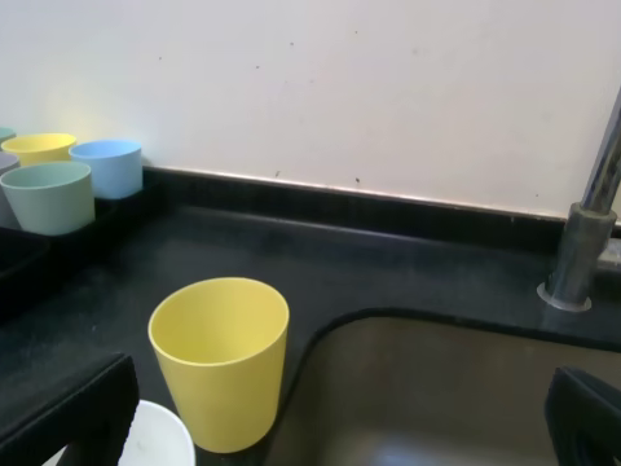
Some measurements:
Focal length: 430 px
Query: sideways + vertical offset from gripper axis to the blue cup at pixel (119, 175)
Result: Left by 25.5cm, down by 8.6cm
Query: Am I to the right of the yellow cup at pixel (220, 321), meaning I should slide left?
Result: Yes
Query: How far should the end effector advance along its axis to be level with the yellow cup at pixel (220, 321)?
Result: About 13.6cm
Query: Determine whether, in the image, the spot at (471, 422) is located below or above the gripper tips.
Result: Below
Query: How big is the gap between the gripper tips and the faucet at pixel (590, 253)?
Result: About 32.4cm
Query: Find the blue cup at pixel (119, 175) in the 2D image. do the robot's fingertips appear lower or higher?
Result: Lower
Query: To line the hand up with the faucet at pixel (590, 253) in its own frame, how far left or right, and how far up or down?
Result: Right by 19.9cm, down by 10.4cm
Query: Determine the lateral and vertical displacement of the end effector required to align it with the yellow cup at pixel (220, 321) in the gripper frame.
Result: Left by 8.2cm, down by 10.0cm
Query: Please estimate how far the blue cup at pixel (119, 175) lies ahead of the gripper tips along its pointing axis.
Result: About 36.1cm
